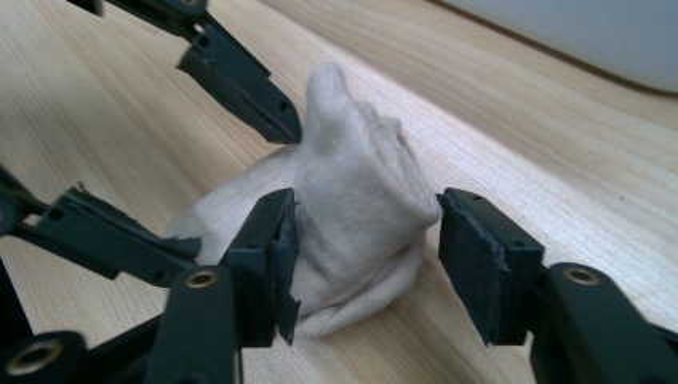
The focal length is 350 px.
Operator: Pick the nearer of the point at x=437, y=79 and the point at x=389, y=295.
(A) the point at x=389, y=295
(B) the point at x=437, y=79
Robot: A
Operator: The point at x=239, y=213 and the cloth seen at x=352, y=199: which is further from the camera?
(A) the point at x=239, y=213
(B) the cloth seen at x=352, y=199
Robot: A
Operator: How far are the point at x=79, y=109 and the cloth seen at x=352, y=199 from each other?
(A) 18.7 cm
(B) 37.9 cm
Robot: A
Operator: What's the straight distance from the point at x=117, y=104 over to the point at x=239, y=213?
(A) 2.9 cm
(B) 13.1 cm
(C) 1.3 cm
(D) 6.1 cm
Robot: B
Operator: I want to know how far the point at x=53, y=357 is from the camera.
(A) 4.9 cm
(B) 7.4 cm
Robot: A
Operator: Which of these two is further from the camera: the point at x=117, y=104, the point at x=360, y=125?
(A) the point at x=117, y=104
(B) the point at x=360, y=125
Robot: A
